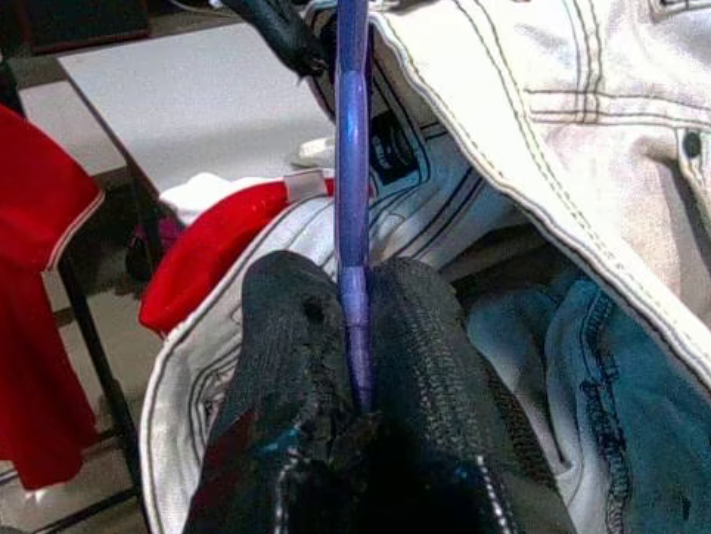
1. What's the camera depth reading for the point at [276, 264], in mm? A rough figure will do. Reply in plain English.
The point at [276, 264] sits 90 mm from the camera.
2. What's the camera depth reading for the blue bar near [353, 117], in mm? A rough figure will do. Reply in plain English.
The blue bar near [353, 117] sits 91 mm from the camera.
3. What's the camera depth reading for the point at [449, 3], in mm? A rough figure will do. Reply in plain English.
The point at [449, 3] sits 184 mm from the camera.
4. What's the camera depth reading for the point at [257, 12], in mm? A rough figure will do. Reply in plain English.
The point at [257, 12] sits 189 mm from the camera.
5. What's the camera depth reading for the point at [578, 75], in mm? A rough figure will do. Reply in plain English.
The point at [578, 75] sits 196 mm from the camera.
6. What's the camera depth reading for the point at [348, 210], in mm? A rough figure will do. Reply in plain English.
The point at [348, 210] sits 94 mm from the camera.
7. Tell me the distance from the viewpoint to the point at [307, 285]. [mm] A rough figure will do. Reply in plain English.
The range from the camera to the point at [307, 285] is 84 mm.
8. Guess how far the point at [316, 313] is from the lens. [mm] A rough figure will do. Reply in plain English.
The point at [316, 313] lies at roughly 77 mm from the camera.
